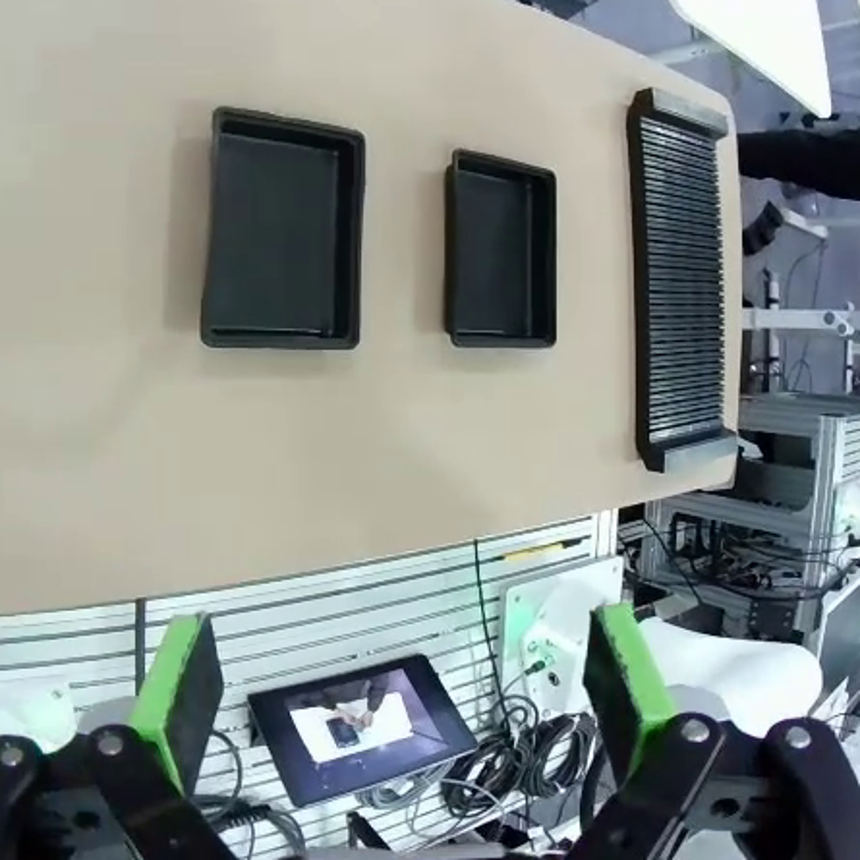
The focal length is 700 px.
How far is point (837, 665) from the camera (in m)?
1.644
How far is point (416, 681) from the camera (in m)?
0.833
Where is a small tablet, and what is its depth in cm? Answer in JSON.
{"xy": [360, 729], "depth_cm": 75.2}
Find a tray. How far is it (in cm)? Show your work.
Position in the image: (288, 174)
Opposite edges: (212, 227), (361, 233)
Span in the image = √((361 - 212)² + (233 - 227)²) = 149 px
Real span ≈ 12.7 cm
Distance = focal length · real span / span in the image = 700 · 12.7 / 149 = 59.7 cm
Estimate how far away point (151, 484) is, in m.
0.535
